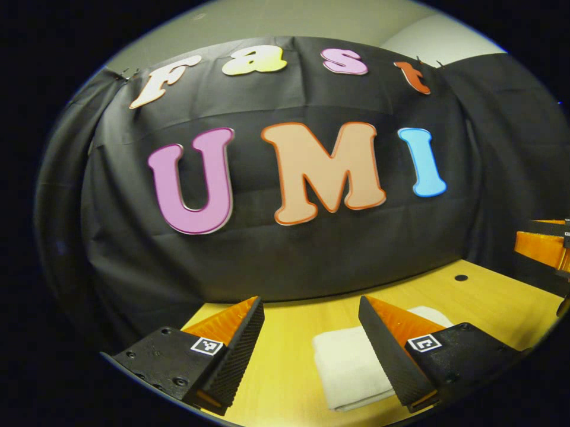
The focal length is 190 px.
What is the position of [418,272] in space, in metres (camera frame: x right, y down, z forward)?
(0.473, 0.245, 0.531)

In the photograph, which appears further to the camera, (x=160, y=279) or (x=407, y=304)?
(x=160, y=279)

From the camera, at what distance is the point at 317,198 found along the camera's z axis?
49.7 cm

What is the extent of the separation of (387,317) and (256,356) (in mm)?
434

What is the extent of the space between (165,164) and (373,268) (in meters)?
0.736

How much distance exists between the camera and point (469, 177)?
484 mm

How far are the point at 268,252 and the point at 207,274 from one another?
227 mm

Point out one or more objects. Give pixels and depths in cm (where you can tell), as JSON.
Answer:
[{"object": "white trousers", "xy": [351, 365]}, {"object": "wooden table", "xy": [289, 356], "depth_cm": 32.5}]

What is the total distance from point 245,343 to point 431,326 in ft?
0.357

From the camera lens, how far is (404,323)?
0.076 m

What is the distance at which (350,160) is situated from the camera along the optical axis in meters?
0.488

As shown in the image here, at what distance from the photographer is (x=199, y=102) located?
0.469 meters

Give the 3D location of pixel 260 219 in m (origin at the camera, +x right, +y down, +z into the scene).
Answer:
(-0.066, 0.017, 0.503)

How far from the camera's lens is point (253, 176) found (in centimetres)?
48.4

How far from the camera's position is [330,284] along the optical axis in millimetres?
550

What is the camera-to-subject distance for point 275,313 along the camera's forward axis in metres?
0.535
